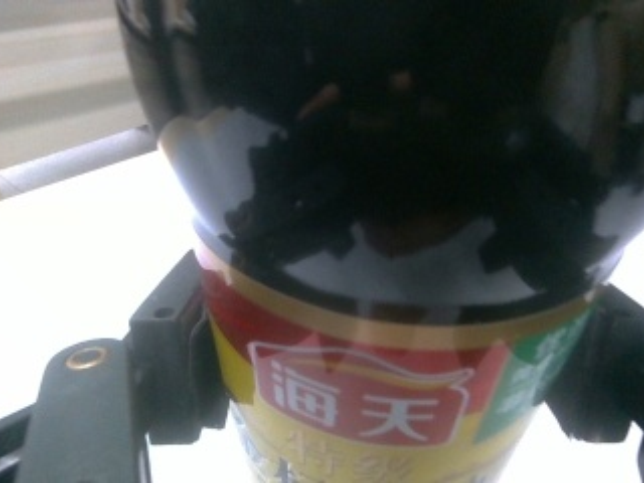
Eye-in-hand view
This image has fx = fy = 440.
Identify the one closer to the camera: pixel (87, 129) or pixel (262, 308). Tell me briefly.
Pixel (262, 308) is nearer.
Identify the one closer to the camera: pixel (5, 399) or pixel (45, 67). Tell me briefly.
Pixel (5, 399) is nearer.
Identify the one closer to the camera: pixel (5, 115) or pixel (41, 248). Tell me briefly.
Pixel (41, 248) is nearer.
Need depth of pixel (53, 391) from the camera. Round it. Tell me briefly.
Its depth is about 6 cm.
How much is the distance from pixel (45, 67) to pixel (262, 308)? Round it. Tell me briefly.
It comes to 146 cm.
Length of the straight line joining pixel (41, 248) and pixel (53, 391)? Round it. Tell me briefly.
That's roughly 24 cm.
